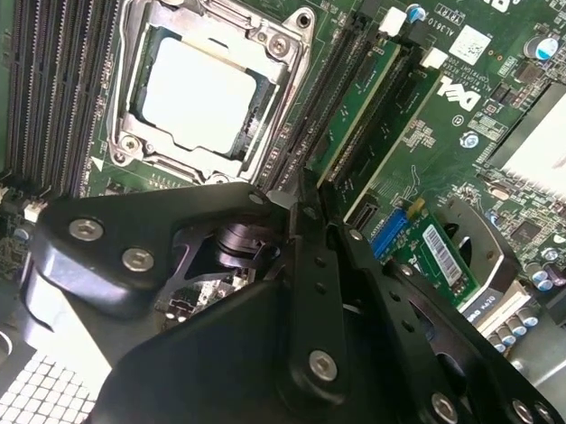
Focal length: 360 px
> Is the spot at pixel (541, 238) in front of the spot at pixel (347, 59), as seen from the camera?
No
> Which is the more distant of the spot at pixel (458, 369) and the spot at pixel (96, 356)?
spot at pixel (458, 369)
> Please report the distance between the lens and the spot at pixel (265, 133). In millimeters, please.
167
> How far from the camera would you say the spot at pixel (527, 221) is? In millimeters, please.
188
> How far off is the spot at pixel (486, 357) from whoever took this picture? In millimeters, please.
94
